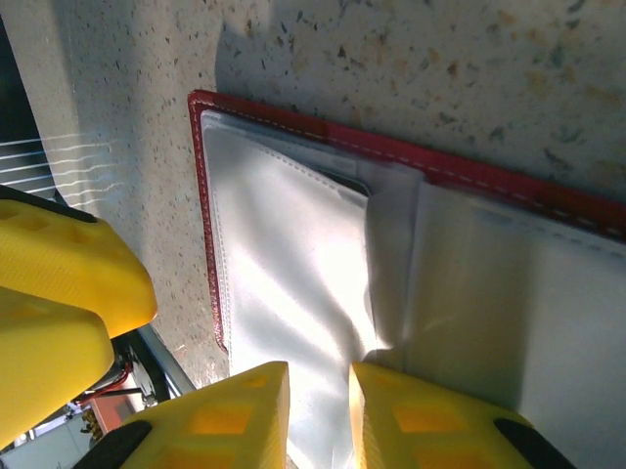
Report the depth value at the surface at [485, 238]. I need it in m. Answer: 0.060 m
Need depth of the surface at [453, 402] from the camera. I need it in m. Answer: 0.069 m
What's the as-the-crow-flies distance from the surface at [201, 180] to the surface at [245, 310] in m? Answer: 0.049 m
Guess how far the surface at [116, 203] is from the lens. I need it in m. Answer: 0.265 m
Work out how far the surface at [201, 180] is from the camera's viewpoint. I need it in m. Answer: 0.136 m
